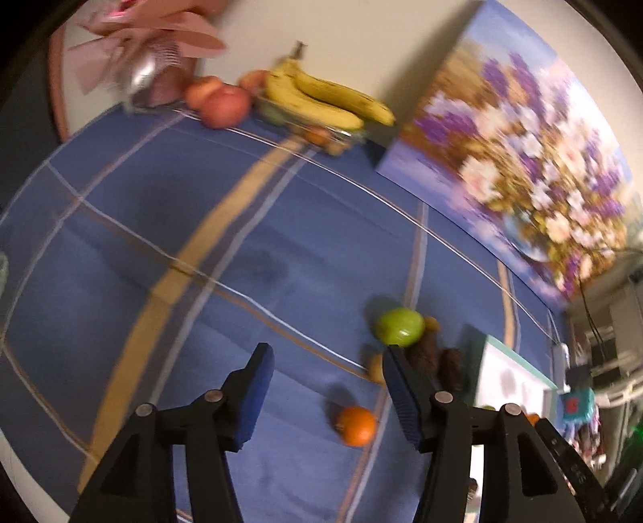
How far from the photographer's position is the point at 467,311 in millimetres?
305

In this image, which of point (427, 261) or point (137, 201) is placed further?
point (427, 261)

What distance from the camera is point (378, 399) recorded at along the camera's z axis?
0.218 m

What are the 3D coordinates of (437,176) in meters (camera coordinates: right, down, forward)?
(0.180, -0.171, 0.341)

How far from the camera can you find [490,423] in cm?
6.0

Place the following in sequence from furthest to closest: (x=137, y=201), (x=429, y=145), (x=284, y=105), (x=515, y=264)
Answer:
(x=515, y=264)
(x=429, y=145)
(x=284, y=105)
(x=137, y=201)

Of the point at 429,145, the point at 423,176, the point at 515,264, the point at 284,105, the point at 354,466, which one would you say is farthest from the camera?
the point at 515,264

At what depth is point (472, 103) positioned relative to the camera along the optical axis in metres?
0.238

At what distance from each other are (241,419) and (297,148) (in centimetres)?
36.1

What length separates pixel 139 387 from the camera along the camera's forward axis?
0.149m

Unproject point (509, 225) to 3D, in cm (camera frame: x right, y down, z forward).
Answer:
(33.5, -10.4, 34.8)

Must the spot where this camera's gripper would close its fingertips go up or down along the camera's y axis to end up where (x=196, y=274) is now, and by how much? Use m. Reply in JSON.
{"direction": "up", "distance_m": 0.043}

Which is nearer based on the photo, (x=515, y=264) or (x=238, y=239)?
(x=238, y=239)

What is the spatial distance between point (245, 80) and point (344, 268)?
36.7 cm

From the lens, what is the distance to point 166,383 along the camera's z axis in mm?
160

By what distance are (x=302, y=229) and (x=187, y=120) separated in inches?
11.37

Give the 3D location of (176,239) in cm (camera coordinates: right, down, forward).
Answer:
(-14.9, -4.4, 21.3)

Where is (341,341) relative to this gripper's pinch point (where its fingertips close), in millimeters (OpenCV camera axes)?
(16, 21, 100)

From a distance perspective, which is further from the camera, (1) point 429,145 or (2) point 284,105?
(1) point 429,145

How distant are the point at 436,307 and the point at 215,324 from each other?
25.2 centimetres

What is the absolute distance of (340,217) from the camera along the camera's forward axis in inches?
11.57

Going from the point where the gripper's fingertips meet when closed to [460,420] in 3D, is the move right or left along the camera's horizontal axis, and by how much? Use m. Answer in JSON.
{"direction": "right", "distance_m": 0.042}

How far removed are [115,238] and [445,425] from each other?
11.84 inches

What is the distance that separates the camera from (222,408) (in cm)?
6.7

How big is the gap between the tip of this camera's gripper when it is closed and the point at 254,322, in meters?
0.100

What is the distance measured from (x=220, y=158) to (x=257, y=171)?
0.059 m

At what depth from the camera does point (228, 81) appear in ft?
1.104
